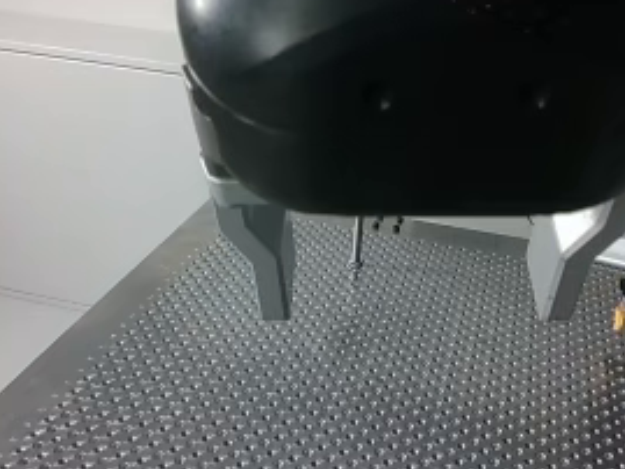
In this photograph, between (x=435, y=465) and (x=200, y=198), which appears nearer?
(x=435, y=465)

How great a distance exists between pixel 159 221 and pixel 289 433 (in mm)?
1168

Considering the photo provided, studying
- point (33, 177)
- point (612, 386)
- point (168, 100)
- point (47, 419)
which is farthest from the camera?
point (33, 177)

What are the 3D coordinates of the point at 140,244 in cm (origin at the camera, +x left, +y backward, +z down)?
(42.1, -177.5, 2.7)

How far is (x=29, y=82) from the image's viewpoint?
5.435 ft

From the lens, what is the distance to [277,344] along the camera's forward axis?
74.7cm

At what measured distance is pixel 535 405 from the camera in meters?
0.676

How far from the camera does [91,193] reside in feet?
5.737

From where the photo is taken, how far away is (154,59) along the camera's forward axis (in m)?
1.572

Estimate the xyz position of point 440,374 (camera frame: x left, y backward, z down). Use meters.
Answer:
(-0.131, -0.711, 0.144)

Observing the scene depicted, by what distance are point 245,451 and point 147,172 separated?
3.804ft

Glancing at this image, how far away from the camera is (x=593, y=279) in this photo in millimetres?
897

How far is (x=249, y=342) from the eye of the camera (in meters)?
0.751

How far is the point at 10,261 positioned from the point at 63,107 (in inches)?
19.56

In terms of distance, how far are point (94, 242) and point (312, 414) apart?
4.226ft

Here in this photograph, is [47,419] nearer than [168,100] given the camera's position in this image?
Yes

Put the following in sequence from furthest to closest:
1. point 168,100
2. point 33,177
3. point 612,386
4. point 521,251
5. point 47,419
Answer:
point 33,177 > point 168,100 > point 521,251 > point 612,386 > point 47,419

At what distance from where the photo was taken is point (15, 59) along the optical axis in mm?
1639

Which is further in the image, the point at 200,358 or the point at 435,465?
the point at 200,358

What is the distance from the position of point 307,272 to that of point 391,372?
0.697 feet

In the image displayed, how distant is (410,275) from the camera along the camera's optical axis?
89.1 centimetres

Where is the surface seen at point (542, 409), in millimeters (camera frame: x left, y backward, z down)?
(-224, -669, 171)

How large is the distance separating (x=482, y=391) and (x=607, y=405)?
125mm
